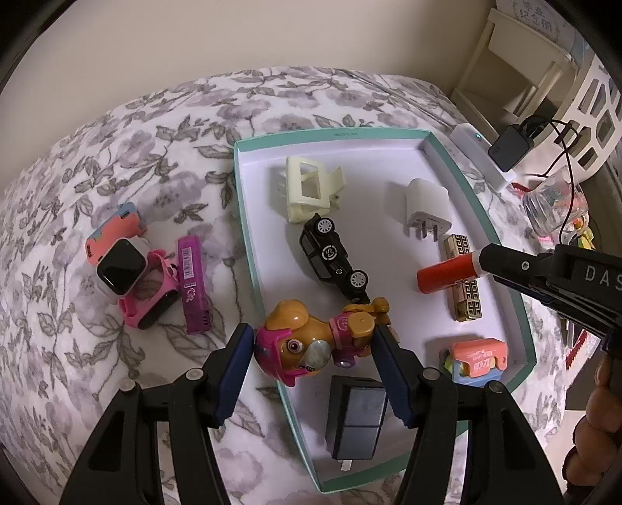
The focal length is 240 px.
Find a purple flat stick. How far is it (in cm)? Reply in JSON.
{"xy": [192, 286], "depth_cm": 16.6}
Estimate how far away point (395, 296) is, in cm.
18.4
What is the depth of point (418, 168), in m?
0.242
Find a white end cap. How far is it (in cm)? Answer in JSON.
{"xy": [477, 262], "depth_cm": 13.1}
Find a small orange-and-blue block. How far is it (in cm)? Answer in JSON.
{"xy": [476, 357], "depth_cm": 14.8}
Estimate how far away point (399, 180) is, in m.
0.231
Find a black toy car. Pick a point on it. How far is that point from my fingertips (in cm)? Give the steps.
Where the fingertips would meet: pixel (309, 329), depth ≈ 13.1 cm
Black toy car: pixel (333, 255), depth ≈ 15.9 cm
Forward = object depth − fingertip depth = 15.9 − 13.1 = 2.8 cm
Right of the fingertips ≈ 1.6 cm
Down from the fingertips ≈ -4.2 cm
Total distance = √(forward² + right² + down²) = √(2.8² + 1.6² + (-4.2)²) = 5.3 cm
